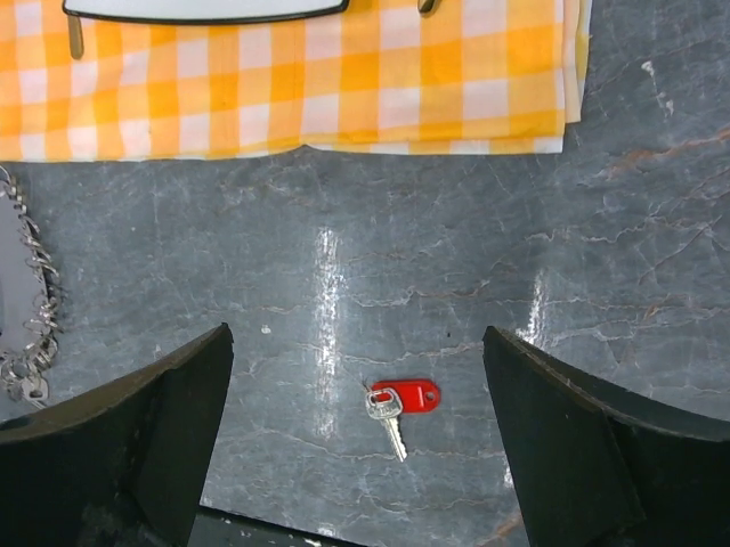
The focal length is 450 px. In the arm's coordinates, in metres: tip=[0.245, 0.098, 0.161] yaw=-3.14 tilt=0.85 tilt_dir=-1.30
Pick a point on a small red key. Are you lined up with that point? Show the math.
Small red key: at (419, 396)
Where the gripper would land if lowered straight down: (424, 294)
Offset right in the picture ≈ -0.003 m
Offset up in the picture ≈ -0.067 m
Picture right, in the arm's axes = (cos(yaw), sin(yaw)) = (cos(-3.14), sin(-3.14)) = (-1.000, -0.002)
Picture up, in the arm's axes = (-sin(yaw), cos(yaw)) = (0.002, -1.000)
Move = offset right × picture right + offset up × picture up = -0.003 × (-1.000, -0.002) + (-0.067) × (0.002, -1.000) = (0.003, 0.067) m
Goal = tip + move = (0.245, 0.098) + (0.003, 0.067) = (0.248, 0.165) m
Distance to move = √(0.003² + 0.067²) = 0.067 m
Lined up (within 0.02 m)? 0.067 ≥ 0.02, so no
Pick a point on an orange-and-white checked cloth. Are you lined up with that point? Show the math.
Orange-and-white checked cloth: at (483, 76)
Where the gripper would land if lowered straight down: (424, 294)
Offset right in the picture ≈ 0.036 m
Offset up in the picture ≈ 0.131 m
Picture right, in the arm's axes = (cos(yaw), sin(yaw)) = (cos(-3.14), sin(-3.14)) = (-1.000, -0.002)
Picture up, in the arm's axes = (-sin(yaw), cos(yaw)) = (0.002, -1.000)
Move = offset right × picture right + offset up × picture up = 0.036 × (-1.000, -0.002) + 0.131 × (0.002, -1.000) = (-0.036, -0.131) m
Goal = tip + move = (0.245, 0.098) + (-0.036, -0.131) = (0.209, -0.033) m
Distance to move = √((-0.036)² + (-0.131)²) = 0.136 m
Lined up (within 0.02 m)? 0.136 ≥ 0.02, so no
